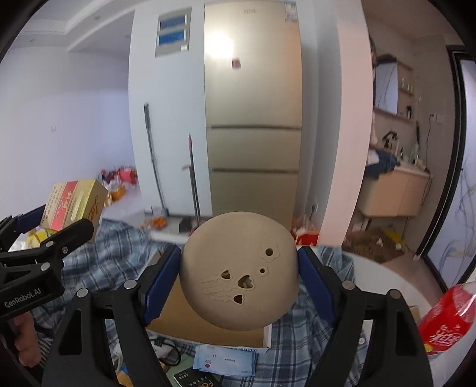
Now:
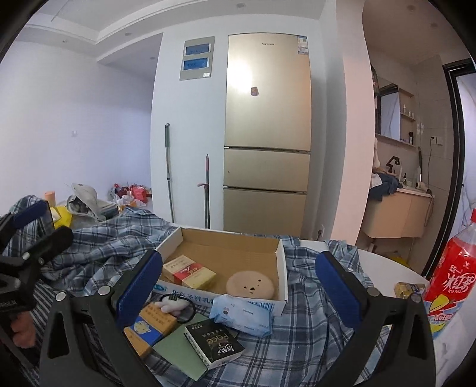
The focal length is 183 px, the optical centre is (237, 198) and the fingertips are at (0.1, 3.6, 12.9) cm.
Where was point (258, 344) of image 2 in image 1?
[243, 382]
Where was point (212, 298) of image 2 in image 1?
[194, 344]
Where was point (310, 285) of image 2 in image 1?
[298, 313]
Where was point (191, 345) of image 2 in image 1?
out of view
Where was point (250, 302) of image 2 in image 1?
[232, 349]
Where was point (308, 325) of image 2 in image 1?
[293, 361]
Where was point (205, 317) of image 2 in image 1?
[191, 359]
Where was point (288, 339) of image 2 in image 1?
[271, 377]
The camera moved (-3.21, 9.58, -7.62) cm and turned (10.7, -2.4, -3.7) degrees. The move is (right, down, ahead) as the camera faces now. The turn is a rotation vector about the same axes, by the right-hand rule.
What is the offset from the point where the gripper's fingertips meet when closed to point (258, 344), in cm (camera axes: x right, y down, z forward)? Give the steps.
Same point in image 1: (243, 382)
Lens distortion: too large to triangulate
Estimated depth ≈ 18.3 cm
Right of the camera ≈ 2.8 cm
Down from the camera ≈ 19.2 cm
From the fingertips = (right, down, depth) - fingertips = (2.8, 19.2, 18.3) - (0.1, 3.6, 12.9) = (2.7, 15.6, 5.4) cm
Between the fingers? no
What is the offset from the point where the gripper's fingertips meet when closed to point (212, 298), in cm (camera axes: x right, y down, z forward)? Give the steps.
Same point in image 1: (194, 344)
Lens distortion: too large to triangulate
Estimated depth ≈ 23.5 cm
Right of the camera ≈ -3.6 cm
Down from the camera ≈ 14.4 cm
From the fingertips = (right, down, depth) - fingertips = (-3.6, 14.4, 23.5) - (0.1, 3.6, 12.9) = (-3.7, 10.8, 10.6) cm
Between the fingers? no
